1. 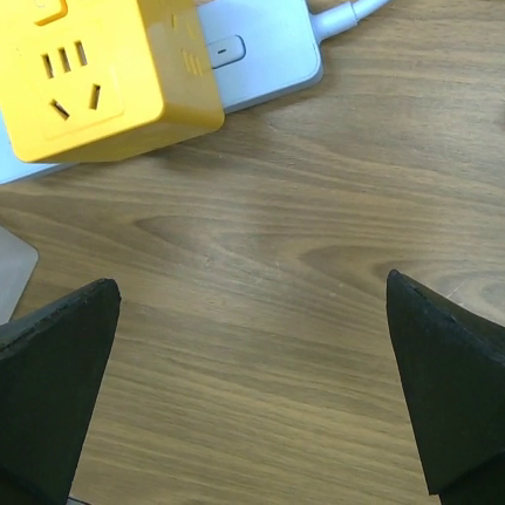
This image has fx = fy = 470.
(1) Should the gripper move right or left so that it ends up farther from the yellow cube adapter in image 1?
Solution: right
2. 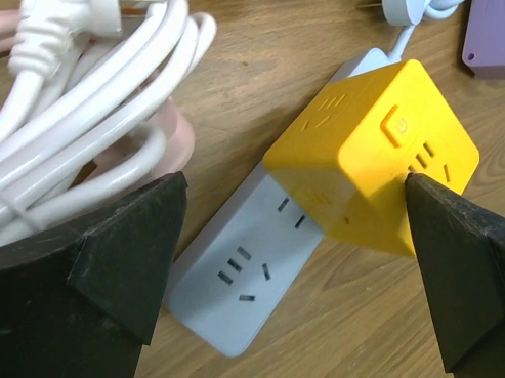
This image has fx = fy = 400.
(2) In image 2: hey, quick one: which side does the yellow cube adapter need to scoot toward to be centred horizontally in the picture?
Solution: left
